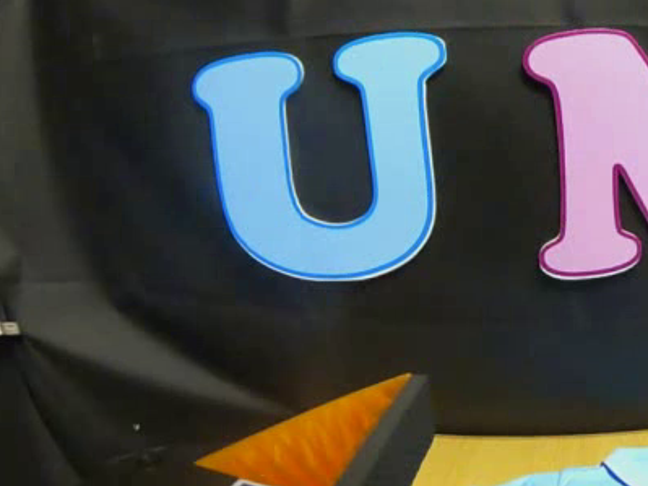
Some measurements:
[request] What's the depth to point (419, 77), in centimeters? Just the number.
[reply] 55.8
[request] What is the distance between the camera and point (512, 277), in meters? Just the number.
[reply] 0.590
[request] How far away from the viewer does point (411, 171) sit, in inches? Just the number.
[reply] 23.3
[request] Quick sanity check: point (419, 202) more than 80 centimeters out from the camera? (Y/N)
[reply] N.
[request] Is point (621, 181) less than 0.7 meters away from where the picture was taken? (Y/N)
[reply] Y.
